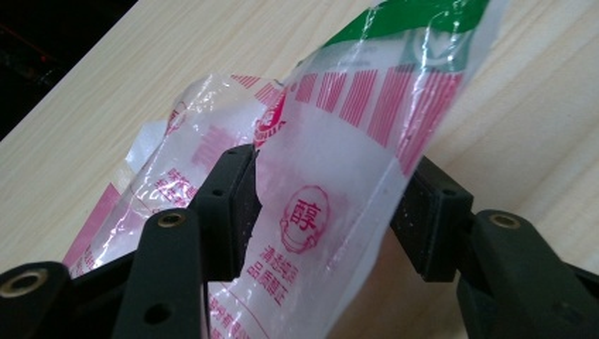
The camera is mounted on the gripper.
[request] Looking at this photo, would you say point column 332, row 19 is nearer to the camera than point column 462, row 154?
[reply] no
[request] Could you tell me how far apart point column 360, row 209 and point column 291, row 41 really are? I need it in inches.
[reply] 5.4 inches
[request] Report the depth value at point column 164, row 86. I need it in inches.
[reply] 8.6 inches
[request] How far off is point column 291, row 41 from whoever took this picture? I need it in inches.
[reply] 6.9 inches
[request] Between point column 310, row 95 and point column 462, row 154, how far is it? I need it in inches.
[reply] 2.4 inches
[request] Camera distance of point column 310, row 95? I need it in inches.
[reply] 3.4 inches
[request] What is the depth value of point column 79, row 115? I need it in inches.
[reply] 10.5 inches
[request] Report the depth value at point column 360, row 209. I need it in inches.
[reply] 2.7 inches
